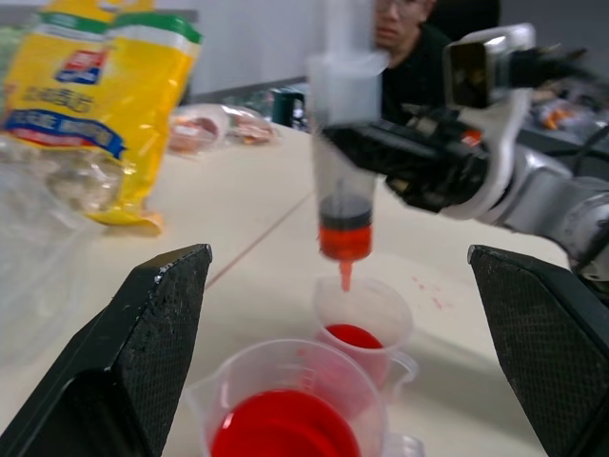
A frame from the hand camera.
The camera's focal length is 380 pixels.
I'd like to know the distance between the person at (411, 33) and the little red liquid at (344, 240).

That's roughly 90.6 centimetres.

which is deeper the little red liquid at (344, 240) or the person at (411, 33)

I think the person.

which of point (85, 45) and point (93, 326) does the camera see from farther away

Point (85, 45) sits farther back.

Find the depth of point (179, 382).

Close to 7.8 centimetres.

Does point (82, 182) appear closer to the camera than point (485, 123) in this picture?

no

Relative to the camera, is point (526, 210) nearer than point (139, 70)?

yes

